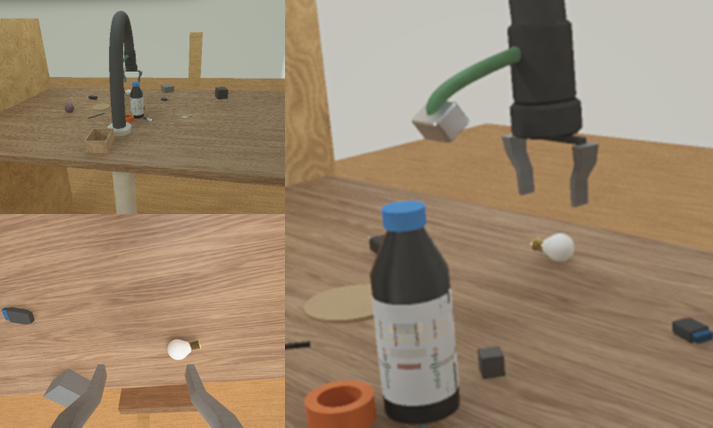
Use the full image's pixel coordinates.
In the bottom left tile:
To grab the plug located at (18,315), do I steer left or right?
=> left
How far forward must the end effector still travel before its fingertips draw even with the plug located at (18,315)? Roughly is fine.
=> 8 cm
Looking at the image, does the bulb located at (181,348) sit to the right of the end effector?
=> yes
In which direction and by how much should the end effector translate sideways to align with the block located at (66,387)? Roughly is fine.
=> left: 13 cm
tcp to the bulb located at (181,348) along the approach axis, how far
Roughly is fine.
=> 6 cm
